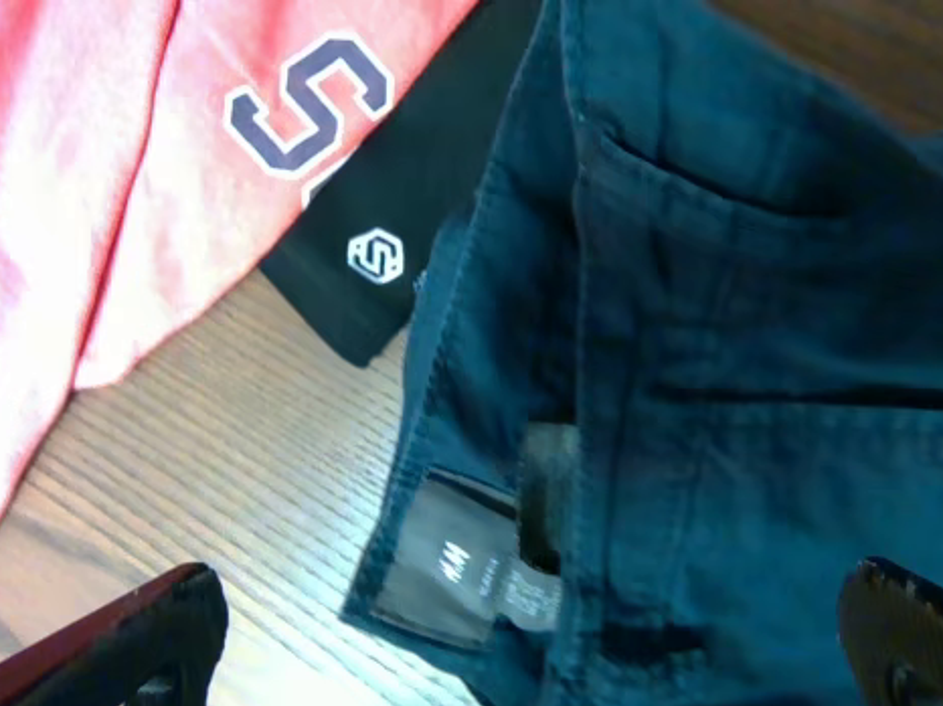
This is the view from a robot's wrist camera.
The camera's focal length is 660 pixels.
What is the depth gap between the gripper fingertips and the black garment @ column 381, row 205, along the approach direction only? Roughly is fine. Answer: 14 centimeters ahead.
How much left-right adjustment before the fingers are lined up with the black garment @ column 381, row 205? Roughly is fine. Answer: It comes to 5 centimeters to the left.
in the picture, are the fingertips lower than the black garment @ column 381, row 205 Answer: Yes.
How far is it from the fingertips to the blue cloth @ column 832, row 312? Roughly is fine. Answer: approx 14 centimeters
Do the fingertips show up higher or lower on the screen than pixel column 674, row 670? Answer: The fingertips are higher in the frame.
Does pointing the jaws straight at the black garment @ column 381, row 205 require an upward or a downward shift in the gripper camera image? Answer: Camera frame says up.
